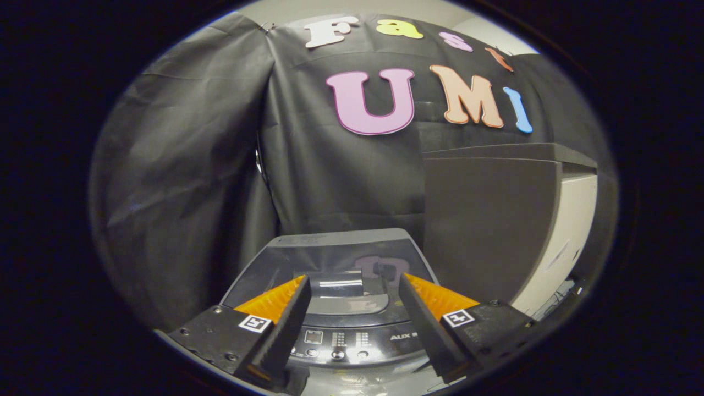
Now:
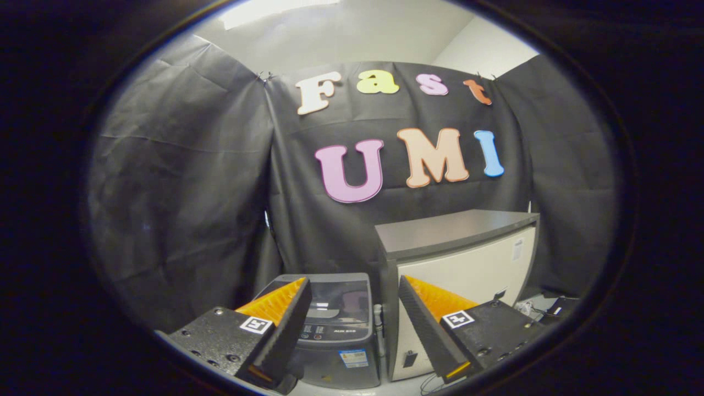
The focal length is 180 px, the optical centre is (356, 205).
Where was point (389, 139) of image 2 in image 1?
[419, 73]
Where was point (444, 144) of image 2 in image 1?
[478, 88]
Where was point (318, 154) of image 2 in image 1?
[330, 80]
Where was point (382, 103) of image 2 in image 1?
[407, 43]
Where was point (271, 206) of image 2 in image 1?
[264, 141]
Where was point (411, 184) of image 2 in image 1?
[449, 118]
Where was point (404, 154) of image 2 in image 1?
[438, 88]
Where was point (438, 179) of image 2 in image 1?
[475, 120]
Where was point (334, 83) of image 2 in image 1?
[350, 24]
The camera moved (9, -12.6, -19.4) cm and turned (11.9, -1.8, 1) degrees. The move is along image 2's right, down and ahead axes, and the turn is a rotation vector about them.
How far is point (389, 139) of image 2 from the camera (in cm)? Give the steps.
Match in image 1: (419, 73)
Lens distortion: too large to triangulate
Depth by eye ≈ 72.7 cm
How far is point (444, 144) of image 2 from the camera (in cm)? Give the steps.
Match in image 1: (478, 88)
Lens distortion: too large to triangulate
Depth by eye ≈ 71.3 cm
